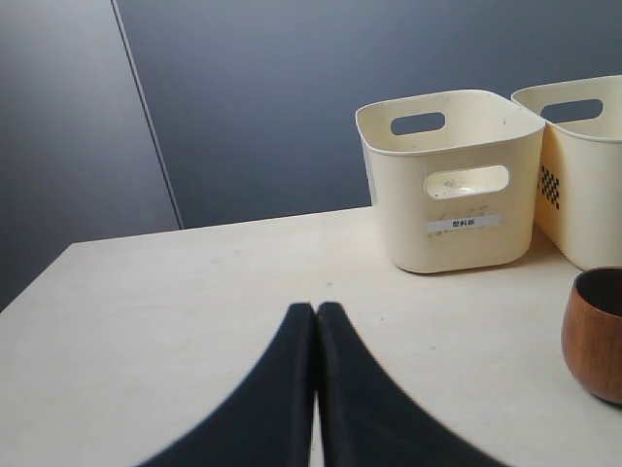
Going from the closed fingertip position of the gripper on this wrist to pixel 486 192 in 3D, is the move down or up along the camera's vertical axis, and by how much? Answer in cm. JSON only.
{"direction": "up", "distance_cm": 5.2}

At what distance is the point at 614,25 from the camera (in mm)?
907

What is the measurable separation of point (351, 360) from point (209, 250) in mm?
613

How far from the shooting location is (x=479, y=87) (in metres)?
0.969

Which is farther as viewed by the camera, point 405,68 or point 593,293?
point 405,68

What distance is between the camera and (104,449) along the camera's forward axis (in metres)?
0.385

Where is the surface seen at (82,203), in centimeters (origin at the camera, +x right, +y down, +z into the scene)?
(-51.0, -1.8, 108.2)

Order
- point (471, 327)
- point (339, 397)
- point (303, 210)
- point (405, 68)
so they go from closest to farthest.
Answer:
point (339, 397) → point (471, 327) → point (405, 68) → point (303, 210)

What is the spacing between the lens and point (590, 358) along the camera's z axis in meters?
0.339

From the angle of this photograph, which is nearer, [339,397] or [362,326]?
[339,397]

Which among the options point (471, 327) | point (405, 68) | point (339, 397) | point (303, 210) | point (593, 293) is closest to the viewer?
point (339, 397)

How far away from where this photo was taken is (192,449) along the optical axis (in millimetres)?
62

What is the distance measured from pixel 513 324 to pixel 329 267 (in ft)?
0.721

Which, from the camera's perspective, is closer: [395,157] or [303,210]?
[395,157]

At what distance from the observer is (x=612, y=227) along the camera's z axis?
0.471 meters

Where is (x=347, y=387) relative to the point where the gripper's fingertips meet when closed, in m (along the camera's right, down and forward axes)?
(0.005, -0.003, -0.041)

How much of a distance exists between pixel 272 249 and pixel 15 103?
27.53 inches

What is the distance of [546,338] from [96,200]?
0.959 metres

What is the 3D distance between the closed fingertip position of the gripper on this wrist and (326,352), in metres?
0.028

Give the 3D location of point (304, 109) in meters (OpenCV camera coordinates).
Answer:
(-0.009, -0.214, 0.999)

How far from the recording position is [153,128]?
1024 mm

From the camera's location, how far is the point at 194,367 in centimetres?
46.0

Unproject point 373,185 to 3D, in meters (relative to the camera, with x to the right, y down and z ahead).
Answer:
(0.075, -0.031, 0.553)

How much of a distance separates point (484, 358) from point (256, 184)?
731 mm

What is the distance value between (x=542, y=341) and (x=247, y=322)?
0.935ft

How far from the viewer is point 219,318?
0.527 meters

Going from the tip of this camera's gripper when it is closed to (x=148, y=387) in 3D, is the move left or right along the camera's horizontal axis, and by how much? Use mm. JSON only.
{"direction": "left", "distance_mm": 150}
